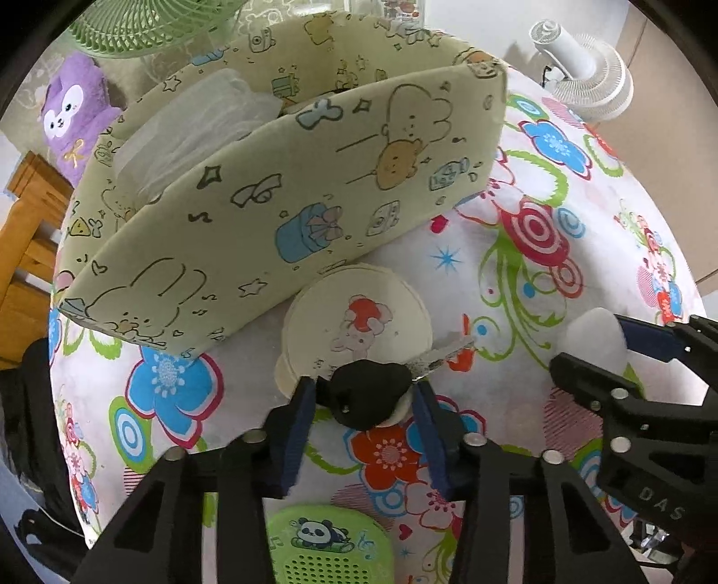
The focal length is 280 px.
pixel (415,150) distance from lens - 86 millimeters
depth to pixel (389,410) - 116 millimeters
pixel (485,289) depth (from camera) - 144 millimeters
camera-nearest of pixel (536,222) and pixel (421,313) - pixel (421,313)
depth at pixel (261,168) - 62 millimeters
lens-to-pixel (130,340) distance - 87 millimeters
